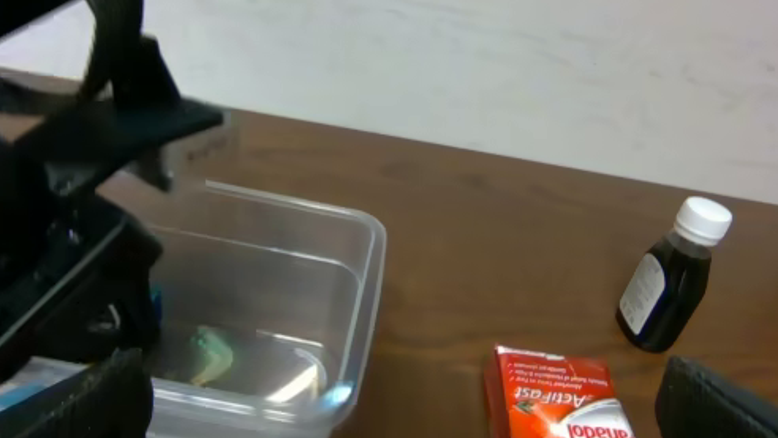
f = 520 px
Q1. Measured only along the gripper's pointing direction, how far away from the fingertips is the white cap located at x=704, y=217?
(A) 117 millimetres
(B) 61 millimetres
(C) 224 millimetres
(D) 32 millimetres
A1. (C)

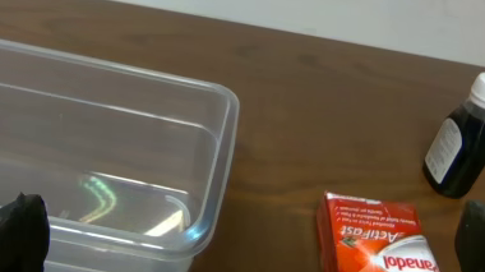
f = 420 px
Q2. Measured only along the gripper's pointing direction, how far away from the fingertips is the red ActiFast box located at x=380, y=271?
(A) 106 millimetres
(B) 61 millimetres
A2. (A)

